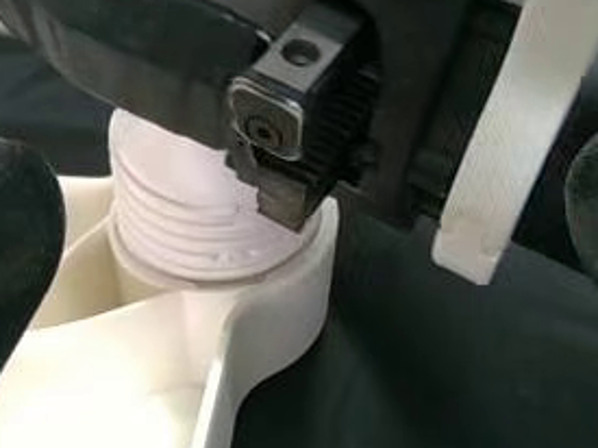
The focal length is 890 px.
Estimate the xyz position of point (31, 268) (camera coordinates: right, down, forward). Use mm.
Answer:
(-28, 5, 92)

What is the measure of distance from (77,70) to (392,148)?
0.195 ft

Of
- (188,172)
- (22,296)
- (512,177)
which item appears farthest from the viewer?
(188,172)

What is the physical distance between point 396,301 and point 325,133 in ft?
0.306

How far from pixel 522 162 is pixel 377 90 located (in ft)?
0.087

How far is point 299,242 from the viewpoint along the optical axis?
7.58 inches

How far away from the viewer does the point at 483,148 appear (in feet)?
0.416

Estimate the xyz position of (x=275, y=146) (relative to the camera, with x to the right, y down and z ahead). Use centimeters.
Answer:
(-0.4, -1.2, 13.5)

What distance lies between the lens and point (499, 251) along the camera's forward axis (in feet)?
0.445

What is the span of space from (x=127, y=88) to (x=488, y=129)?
63mm

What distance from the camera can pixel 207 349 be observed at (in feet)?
0.621

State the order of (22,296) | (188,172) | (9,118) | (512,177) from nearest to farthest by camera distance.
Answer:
1. (22,296)
2. (512,177)
3. (188,172)
4. (9,118)

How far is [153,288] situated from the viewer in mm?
194

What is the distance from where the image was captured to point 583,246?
101 mm

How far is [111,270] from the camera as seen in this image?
204 mm

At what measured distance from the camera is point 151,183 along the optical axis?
17.9cm

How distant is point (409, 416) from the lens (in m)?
0.197

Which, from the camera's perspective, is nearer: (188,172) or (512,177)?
(512,177)

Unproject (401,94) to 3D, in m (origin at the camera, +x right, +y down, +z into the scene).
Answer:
(0.015, -0.020, 0.135)

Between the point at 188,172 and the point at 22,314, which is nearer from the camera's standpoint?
the point at 22,314

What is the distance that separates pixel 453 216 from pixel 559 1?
0.039 metres

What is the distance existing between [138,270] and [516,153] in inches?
3.86

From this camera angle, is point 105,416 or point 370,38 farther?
point 105,416
